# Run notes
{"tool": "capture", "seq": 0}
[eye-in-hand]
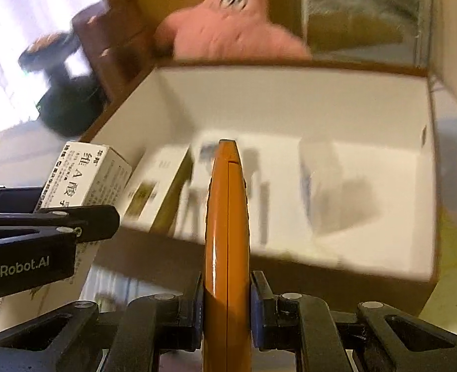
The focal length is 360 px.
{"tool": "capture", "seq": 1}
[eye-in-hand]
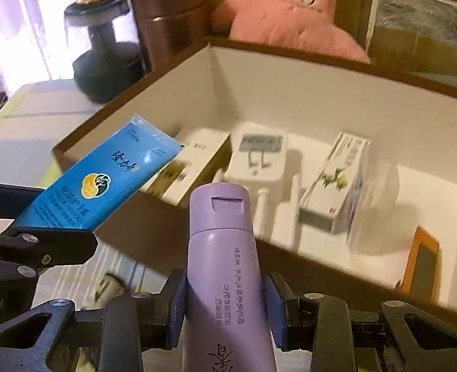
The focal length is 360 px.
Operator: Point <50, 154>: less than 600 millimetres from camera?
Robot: Yes.
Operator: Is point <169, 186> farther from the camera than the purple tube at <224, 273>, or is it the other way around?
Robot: point <169, 186>
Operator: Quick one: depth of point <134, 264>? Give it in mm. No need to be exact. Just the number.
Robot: 341
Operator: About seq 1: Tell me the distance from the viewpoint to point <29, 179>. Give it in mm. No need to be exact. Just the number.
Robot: 444
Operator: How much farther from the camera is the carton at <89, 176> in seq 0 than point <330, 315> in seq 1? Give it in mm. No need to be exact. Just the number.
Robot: 103
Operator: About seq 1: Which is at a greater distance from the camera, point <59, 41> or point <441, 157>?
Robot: point <59, 41>
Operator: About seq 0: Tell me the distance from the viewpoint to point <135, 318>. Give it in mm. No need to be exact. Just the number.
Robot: 83
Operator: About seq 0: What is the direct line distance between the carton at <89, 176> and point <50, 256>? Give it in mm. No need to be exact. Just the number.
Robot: 78
